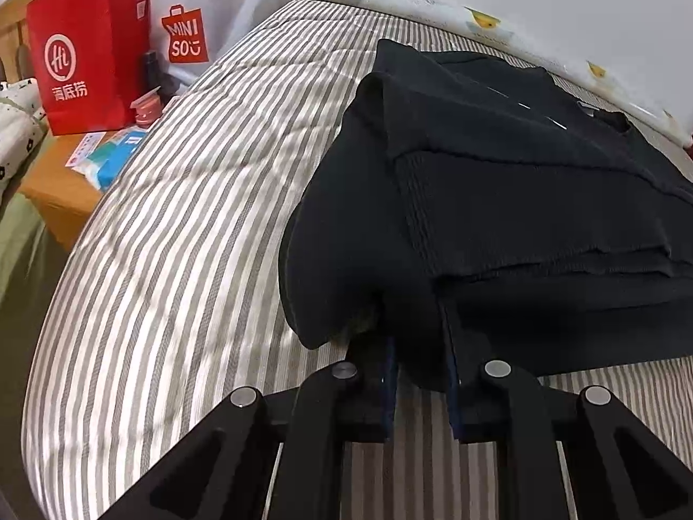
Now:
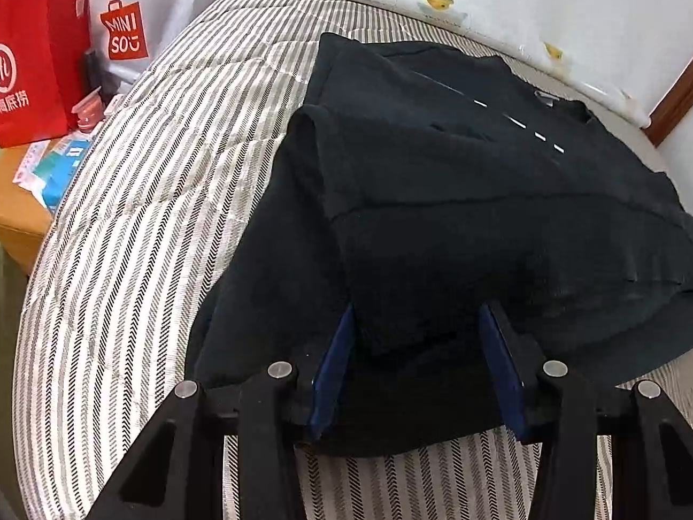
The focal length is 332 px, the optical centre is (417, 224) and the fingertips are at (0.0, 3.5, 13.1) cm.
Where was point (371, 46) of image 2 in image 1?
[425, 54]
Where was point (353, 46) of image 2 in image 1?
[408, 52]
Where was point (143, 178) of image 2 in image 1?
[210, 150]
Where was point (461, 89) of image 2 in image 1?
[506, 93]
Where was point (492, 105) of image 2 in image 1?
[534, 108]
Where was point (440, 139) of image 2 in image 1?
[490, 113]
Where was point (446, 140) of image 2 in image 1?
[496, 115]
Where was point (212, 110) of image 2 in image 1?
[278, 101]
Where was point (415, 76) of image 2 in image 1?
[465, 79]
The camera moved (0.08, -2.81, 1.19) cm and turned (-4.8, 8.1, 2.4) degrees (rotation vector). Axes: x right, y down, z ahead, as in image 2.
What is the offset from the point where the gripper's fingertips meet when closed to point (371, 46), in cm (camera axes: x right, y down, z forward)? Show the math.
In image 1: (425, 54)
Lens distortion: too large to triangulate
Estimated depth ≈ 29.0 cm
Right of the camera ≈ -4.5 cm
Down from the camera ≈ -17.5 cm
From the fingertips = (right, down, depth) - fingertips = (-4.5, -17.5, 29.0) - (0.0, 3.5, 13.1) = (-4.5, -21.0, 15.9) cm
Would closing now pinch that exact spot? no
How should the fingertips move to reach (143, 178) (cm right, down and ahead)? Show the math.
In image 1: (210, 150)
Lens distortion: large, but it has little effect on this depth
Without the rotation = (210, 150) rotated by (4.8, -8.1, -2.4) degrees = (128, 121)
Shift in y = 121 - 178 = -57 px
Pixels from centre = 121 - 224 = -103 px
Depth = (focal length * move down - pixels from centre * move ahead) / shift = (332 * (-2.81) - (-103) * 1.19) / (-57) = (-932.92 - (-122.57)) / (-57) = -810.35 / (-57) = 14.2 cm
Right of the camera ≈ -15.9 cm
Down from the camera ≈ -2.7 cm
From the fingertips = (right, down, depth) - fingertips = (-15.9, -2.7, 14.2) - (0.0, 3.5, 13.1) = (-15.9, -6.2, 1.1) cm
Would closing now pinch that exact spot? no
